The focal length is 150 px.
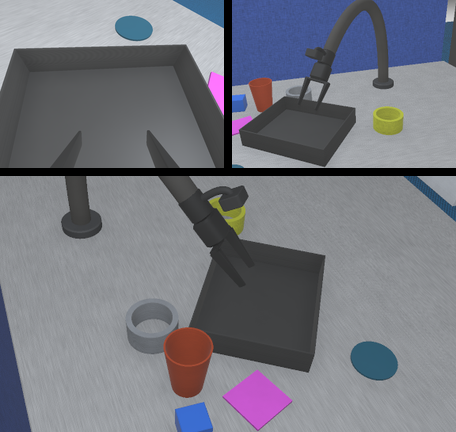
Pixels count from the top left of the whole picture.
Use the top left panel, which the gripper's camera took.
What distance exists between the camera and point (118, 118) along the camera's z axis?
0.23 m

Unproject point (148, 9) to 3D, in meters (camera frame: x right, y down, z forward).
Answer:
(0.101, -0.202, 0.417)

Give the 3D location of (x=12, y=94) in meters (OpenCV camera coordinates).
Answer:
(-0.137, 0.015, 0.213)

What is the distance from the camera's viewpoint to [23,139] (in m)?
0.21

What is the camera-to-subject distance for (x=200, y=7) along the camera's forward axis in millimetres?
1825

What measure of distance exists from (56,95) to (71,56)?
0.07 m

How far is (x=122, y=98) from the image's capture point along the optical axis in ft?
0.83

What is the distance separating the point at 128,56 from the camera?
26.6 cm

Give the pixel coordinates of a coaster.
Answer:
(133, 28)

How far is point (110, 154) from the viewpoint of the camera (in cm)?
20.4

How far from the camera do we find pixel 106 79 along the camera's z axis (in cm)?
27.4

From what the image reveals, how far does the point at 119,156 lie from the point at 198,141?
12.0 cm

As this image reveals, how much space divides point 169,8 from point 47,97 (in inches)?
15.48

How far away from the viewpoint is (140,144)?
213 mm

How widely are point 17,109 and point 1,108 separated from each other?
0.126 feet

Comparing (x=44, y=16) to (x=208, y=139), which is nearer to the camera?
(x=208, y=139)

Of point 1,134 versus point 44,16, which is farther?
point 44,16

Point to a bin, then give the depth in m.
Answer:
(109, 117), 0.233 m
